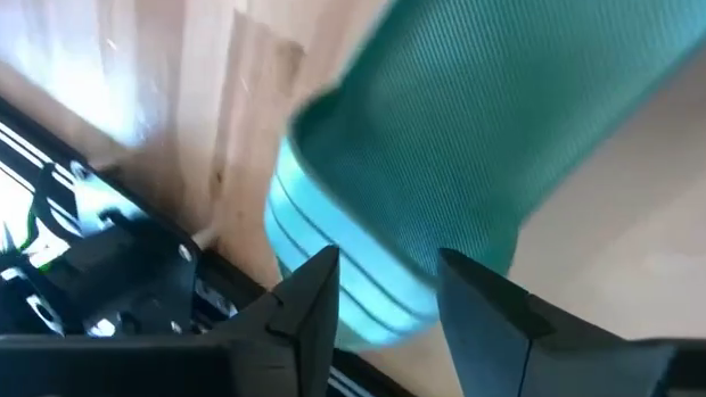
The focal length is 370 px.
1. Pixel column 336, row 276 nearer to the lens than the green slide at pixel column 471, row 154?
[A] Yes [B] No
A
